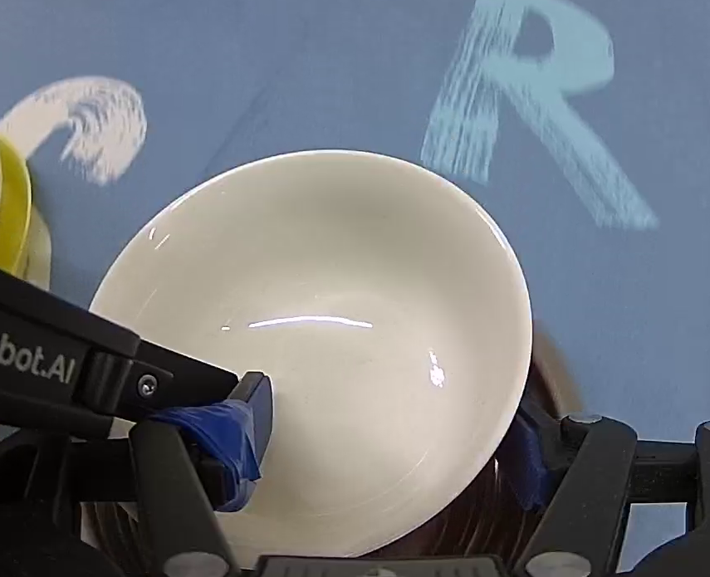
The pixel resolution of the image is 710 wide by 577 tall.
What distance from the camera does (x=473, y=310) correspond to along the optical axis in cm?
14.1

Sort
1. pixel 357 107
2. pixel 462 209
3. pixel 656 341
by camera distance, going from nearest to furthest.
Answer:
pixel 462 209 < pixel 656 341 < pixel 357 107

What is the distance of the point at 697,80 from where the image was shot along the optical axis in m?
0.331

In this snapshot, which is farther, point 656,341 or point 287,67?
point 287,67

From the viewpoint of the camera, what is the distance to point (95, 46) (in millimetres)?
348

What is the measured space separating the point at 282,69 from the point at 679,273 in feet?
0.762

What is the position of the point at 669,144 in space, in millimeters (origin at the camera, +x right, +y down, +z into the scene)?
(169, -75, 296)

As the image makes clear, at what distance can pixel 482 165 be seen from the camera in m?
0.284

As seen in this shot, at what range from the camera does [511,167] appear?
0.284m

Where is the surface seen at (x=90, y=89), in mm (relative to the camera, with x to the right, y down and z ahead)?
(-154, -112, 323)

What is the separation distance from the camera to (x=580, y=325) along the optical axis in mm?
235

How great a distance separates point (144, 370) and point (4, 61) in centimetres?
36.0

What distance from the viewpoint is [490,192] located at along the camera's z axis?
27.4 centimetres

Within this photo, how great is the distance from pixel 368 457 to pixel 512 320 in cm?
4.7

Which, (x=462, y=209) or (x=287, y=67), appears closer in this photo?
(x=462, y=209)

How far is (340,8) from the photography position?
36.6 cm

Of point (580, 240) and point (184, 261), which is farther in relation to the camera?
point (580, 240)

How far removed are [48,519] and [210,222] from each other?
0.105m

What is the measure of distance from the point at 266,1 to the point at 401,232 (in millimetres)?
286

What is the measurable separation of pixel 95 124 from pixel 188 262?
0.193 metres

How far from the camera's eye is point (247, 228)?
0.162 m

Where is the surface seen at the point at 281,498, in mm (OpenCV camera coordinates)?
(-17, 49, 139)

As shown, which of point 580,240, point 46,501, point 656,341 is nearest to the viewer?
point 46,501
